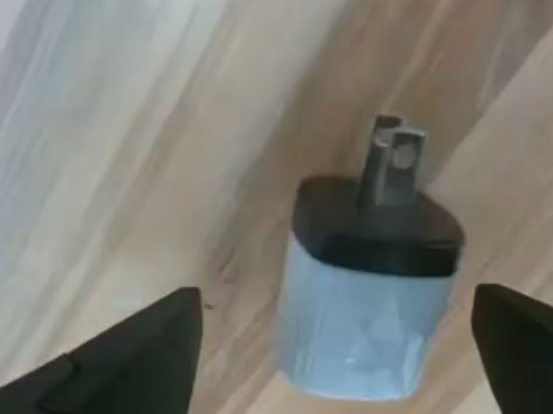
What's the z-distance of the small pale grey-blue block near (x=367, y=302) from the camera? Reply in plain English.
Answer:
94 mm or so.
Does the surface at (x=495, y=136) fall at a range of less than 200 mm from the camera?
Answer:
yes
I need to know if the surface at (x=136, y=333) is closer than 60 mm to the camera.
Answer:
no
